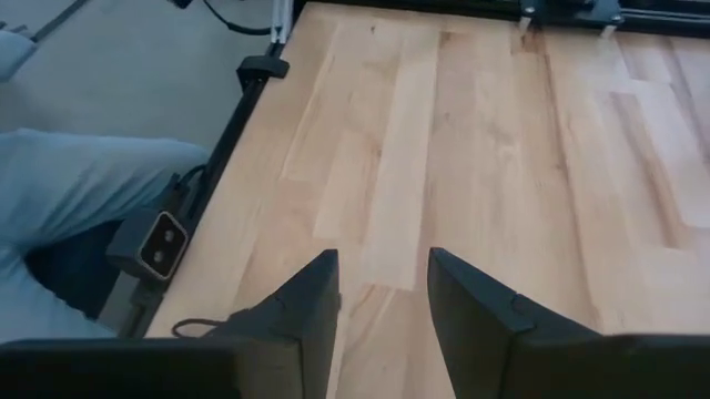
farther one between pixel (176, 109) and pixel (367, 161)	pixel (176, 109)
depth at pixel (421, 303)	28 centimetres
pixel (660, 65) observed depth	44 centimetres
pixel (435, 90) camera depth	42 centimetres
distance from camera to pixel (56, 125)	159 centimetres
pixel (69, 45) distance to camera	192 centimetres
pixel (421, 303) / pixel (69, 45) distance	245 centimetres
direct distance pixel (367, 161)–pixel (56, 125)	183 centimetres
